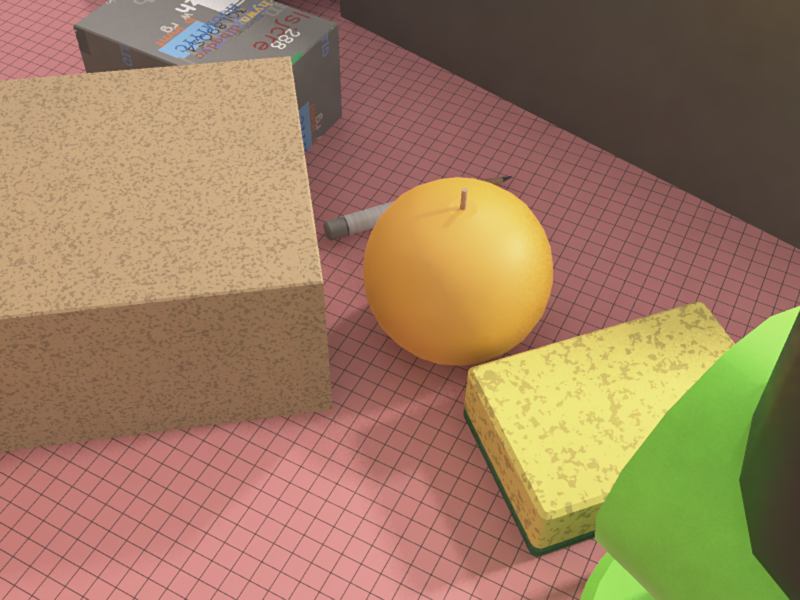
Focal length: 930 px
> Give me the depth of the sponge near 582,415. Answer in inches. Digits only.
14.3
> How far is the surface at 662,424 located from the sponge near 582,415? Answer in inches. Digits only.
5.5
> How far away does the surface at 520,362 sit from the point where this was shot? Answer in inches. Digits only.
15.0
